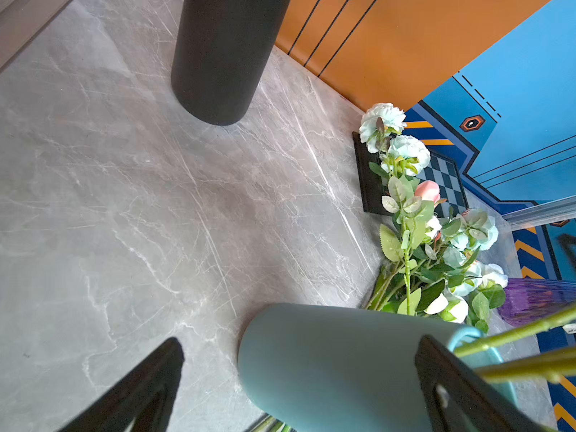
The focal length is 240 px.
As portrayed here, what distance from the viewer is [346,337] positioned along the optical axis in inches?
6.06

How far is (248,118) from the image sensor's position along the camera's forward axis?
1.179 feet

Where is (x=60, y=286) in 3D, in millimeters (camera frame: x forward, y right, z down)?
(217, -191, 56)

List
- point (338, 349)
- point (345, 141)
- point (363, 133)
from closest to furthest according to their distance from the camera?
point (338, 349) → point (363, 133) → point (345, 141)

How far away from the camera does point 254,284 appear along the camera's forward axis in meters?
0.295

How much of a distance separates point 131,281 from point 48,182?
0.111 metres

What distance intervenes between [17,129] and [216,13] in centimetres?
20.5

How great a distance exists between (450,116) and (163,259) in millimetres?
606

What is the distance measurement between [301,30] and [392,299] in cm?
46.4

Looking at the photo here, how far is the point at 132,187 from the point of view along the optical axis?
0.862ft

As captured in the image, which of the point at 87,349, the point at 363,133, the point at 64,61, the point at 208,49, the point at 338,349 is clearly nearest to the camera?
the point at 338,349

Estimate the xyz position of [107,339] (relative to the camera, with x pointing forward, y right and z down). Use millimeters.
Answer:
(221, -156, 100)

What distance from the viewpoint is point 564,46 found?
36.6cm

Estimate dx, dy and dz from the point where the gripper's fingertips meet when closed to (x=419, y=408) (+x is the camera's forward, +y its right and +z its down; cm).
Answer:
(0.8, 5.2, 3.0)

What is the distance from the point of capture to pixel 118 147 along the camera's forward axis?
26.7cm

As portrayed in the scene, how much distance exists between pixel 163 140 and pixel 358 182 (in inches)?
12.35

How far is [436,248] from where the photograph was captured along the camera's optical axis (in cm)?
43.0

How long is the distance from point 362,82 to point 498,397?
53.4 cm

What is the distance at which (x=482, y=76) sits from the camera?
1.421ft

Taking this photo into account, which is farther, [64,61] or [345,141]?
[345,141]

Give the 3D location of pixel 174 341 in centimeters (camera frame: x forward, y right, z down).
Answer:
(9.1, -4.1, 4.3)

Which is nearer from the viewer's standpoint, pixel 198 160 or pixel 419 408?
pixel 419 408

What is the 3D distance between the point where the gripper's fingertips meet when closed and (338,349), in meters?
0.069

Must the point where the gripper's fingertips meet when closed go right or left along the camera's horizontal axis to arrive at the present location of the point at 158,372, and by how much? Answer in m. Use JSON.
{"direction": "left", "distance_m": 0.046}

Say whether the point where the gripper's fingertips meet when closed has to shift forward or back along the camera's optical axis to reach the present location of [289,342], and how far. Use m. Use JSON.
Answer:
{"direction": "forward", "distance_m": 0.102}

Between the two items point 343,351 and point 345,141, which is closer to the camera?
point 343,351

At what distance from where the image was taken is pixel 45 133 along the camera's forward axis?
0.241m
